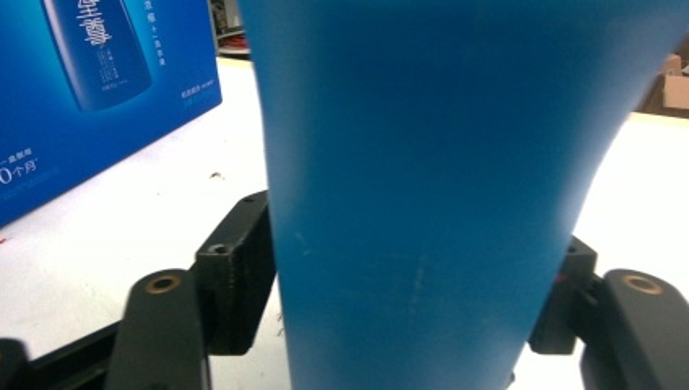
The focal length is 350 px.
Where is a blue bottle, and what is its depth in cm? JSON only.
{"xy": [91, 28], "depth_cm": 24.1}
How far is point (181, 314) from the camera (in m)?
0.06
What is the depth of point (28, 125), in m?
0.22
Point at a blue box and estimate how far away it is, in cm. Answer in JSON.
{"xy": [108, 70], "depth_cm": 25.8}
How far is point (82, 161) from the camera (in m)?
0.26
